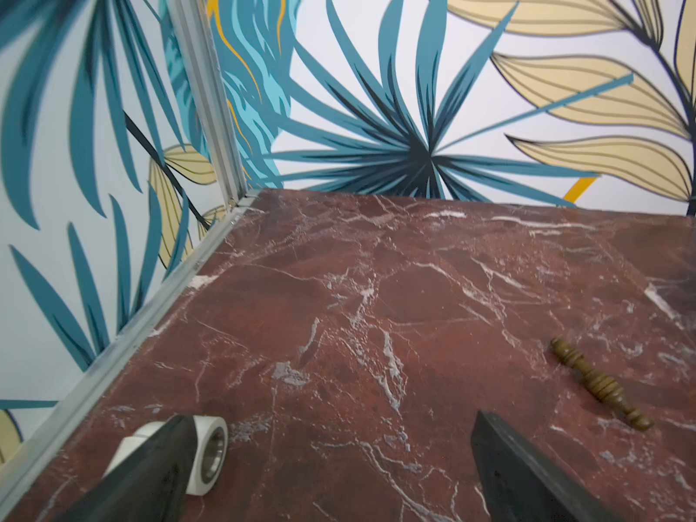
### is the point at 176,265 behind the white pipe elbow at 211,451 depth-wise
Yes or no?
yes

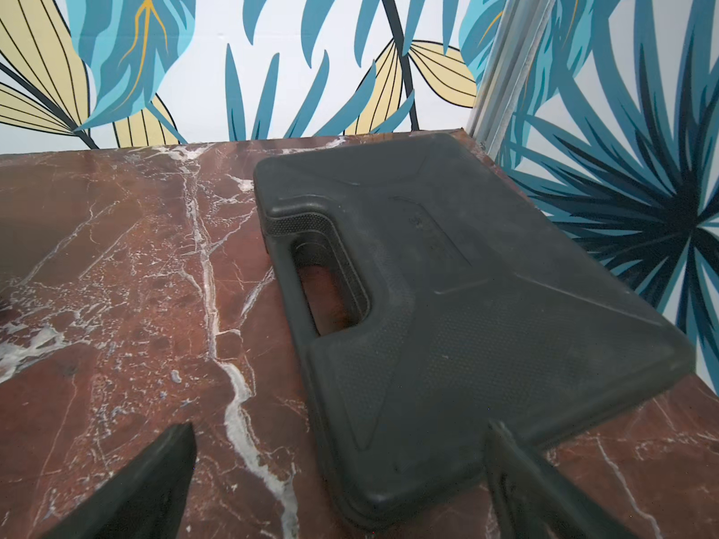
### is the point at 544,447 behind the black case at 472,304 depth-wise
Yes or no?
no

